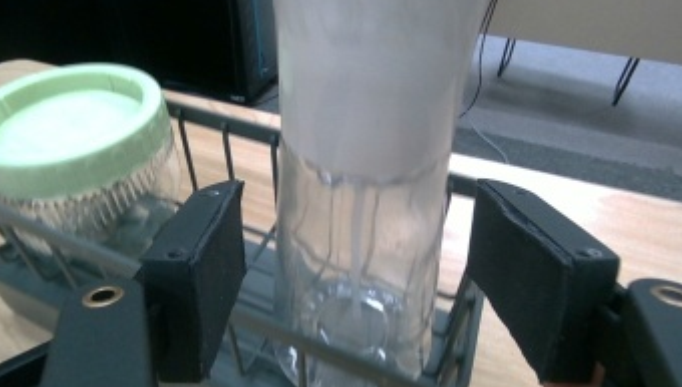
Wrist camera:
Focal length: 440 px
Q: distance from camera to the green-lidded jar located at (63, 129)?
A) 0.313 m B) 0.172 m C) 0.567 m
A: B) 0.172 m
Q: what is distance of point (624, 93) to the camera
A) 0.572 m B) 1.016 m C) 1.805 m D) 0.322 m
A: C) 1.805 m
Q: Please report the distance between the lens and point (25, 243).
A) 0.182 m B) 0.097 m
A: A) 0.182 m
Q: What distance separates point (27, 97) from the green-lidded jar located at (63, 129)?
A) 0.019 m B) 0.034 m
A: B) 0.034 m
